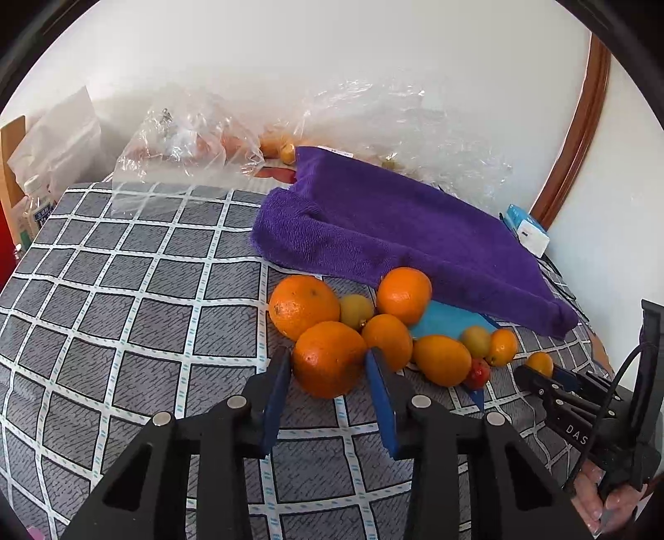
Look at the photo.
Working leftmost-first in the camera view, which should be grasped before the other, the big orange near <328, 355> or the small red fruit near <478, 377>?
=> the big orange
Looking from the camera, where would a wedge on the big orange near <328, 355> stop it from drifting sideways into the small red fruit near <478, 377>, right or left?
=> right
